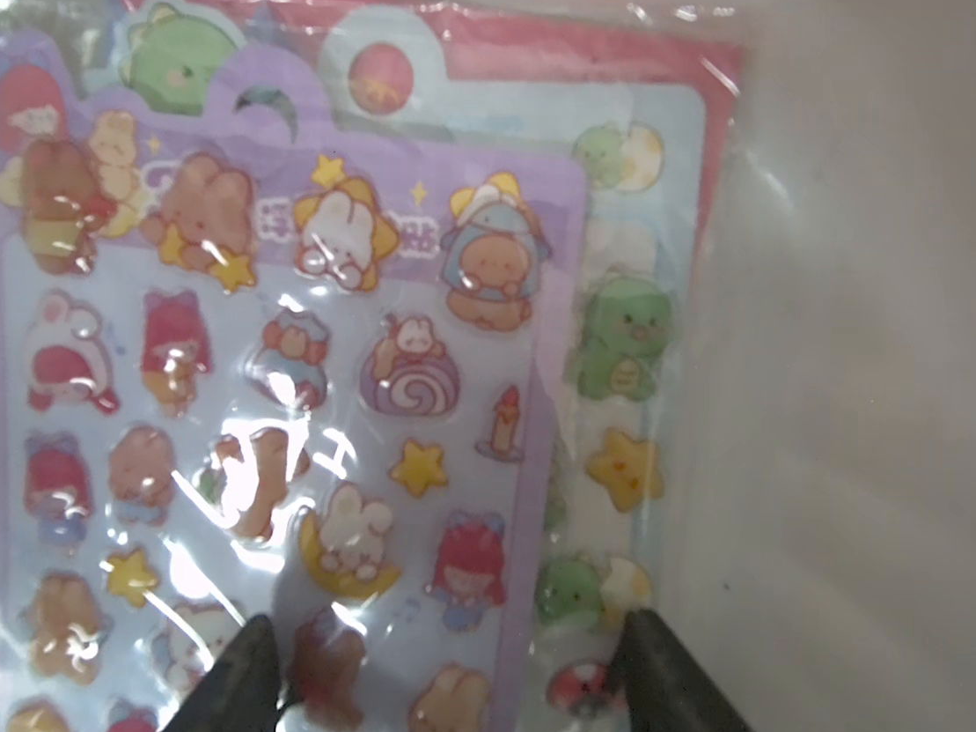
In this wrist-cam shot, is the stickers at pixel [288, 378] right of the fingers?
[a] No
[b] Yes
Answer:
a
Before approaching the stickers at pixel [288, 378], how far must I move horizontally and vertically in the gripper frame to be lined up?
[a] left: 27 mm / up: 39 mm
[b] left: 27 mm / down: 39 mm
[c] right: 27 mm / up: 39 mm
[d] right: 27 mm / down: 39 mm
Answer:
a
